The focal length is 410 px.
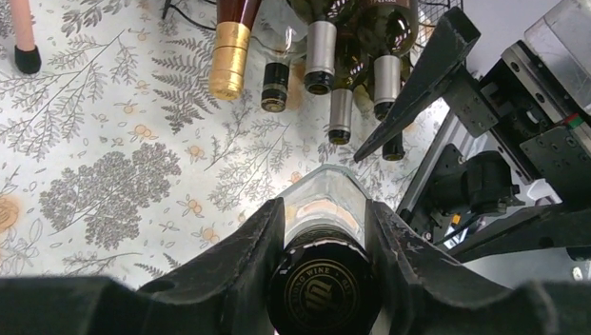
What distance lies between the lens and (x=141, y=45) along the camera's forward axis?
1.542ft

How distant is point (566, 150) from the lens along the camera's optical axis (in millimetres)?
188

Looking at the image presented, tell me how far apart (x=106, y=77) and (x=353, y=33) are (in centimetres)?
28.5

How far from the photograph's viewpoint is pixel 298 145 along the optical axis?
1.793ft

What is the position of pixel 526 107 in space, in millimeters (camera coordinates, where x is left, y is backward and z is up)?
(-129, -214, 34)

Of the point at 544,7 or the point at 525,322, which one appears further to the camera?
the point at 544,7

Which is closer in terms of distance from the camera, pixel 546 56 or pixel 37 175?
pixel 546 56

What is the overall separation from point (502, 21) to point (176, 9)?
1.901 feet

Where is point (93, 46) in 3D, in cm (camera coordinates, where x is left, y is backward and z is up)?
(20.9, -44.5, 12.7)

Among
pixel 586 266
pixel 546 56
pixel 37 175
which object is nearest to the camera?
pixel 546 56

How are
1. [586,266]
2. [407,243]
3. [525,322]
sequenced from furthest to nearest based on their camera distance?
[586,266]
[407,243]
[525,322]

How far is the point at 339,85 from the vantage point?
0.531 m

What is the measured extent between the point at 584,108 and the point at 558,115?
5.3cm

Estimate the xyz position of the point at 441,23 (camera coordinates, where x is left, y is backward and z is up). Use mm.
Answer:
(-74, -200, 73)

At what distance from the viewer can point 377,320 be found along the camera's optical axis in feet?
0.363

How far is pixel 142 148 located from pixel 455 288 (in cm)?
42.3

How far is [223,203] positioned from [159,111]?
0.123m

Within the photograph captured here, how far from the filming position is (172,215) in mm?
446

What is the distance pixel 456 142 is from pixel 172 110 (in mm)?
497

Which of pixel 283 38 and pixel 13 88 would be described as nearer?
pixel 13 88

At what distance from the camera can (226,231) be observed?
0.473 metres

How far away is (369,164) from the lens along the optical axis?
1.972 ft

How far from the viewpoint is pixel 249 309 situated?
0.082 meters
